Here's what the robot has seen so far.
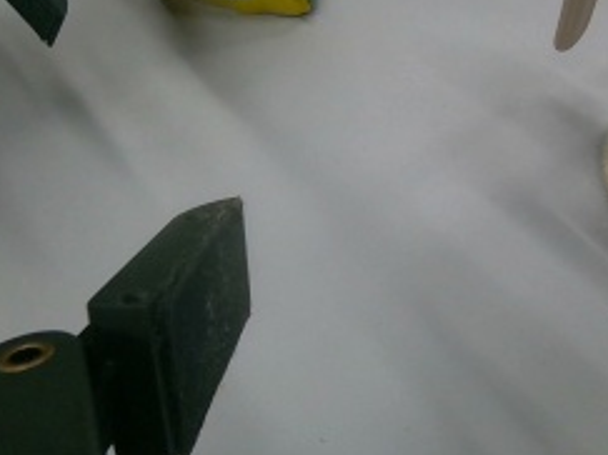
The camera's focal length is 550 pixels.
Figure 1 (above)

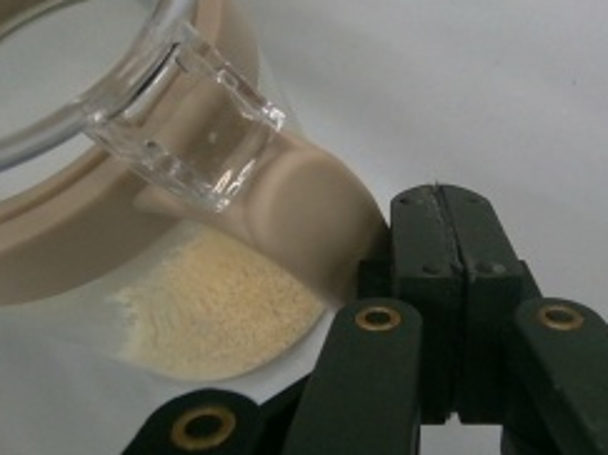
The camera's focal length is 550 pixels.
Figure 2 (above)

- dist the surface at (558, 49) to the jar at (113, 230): 15.7 centimeters
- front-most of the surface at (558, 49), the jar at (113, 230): The jar at (113, 230)
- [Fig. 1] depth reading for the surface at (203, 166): 23.2 centimeters
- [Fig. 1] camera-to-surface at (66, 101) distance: 28.0 centimeters
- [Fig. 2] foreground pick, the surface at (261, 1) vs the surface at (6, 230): The surface at (6, 230)
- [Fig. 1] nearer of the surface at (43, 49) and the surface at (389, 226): The surface at (389, 226)
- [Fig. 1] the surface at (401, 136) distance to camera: 21.0 centimeters
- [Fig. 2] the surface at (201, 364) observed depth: 16.7 centimeters
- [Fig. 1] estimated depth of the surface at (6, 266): 23.3 centimeters
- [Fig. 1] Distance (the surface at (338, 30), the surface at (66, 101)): 13.6 centimeters
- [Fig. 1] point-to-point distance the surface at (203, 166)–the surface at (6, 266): 8.4 centimeters
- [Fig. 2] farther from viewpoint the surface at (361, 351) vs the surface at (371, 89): The surface at (371, 89)
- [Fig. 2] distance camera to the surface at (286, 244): 7.7 centimeters
